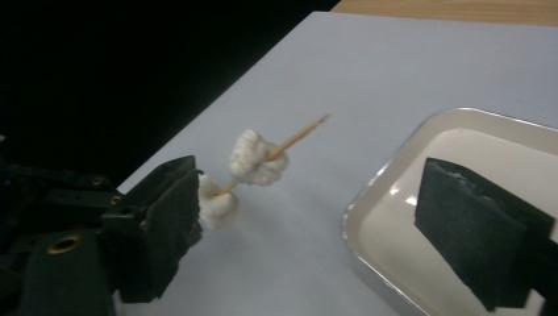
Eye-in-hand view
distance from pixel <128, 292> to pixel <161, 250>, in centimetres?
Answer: ~1.2 cm
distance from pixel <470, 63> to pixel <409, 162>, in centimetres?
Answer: ~12.9 cm
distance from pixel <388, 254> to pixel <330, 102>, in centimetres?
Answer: ~18.8 cm
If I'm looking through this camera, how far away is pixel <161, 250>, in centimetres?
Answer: ~6.8 cm
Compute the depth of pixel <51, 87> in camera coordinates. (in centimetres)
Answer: ~43.0 cm
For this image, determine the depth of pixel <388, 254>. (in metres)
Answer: ~0.205 m
